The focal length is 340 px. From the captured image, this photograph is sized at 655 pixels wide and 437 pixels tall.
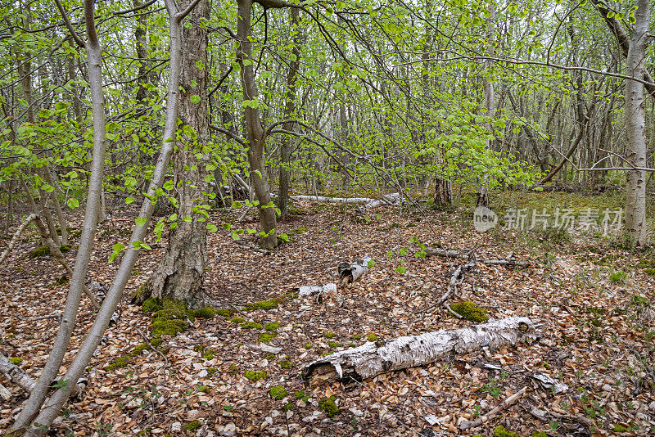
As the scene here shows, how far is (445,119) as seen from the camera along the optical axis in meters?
4.69

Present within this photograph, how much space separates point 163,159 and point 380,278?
528 centimetres

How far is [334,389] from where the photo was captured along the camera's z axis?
375cm

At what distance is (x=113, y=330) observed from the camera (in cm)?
464

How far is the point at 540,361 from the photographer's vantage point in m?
4.20

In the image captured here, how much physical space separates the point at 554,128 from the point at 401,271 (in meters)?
30.4

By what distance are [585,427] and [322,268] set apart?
207 inches

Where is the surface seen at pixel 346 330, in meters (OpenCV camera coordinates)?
(0.29, 1.68, 5.07)

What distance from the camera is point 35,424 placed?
2514 millimetres

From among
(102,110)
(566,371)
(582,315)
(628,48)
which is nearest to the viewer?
(102,110)

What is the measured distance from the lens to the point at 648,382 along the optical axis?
365cm

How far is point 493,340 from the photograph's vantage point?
14.7 ft

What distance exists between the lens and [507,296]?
19.6 ft

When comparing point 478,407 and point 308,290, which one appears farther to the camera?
point 308,290

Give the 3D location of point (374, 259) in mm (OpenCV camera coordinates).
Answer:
(1081, 930, 7719)

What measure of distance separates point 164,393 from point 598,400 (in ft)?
14.9

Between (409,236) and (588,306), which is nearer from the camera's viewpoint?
(588,306)

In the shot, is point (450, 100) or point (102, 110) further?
point (450, 100)

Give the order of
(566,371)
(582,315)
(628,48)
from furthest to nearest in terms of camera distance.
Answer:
(628,48) > (582,315) > (566,371)

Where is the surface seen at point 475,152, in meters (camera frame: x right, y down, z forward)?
(2.04, -0.91, 4.64)

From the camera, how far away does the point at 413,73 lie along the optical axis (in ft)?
14.2

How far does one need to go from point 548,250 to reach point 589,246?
109 cm

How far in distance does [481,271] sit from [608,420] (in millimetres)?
3953
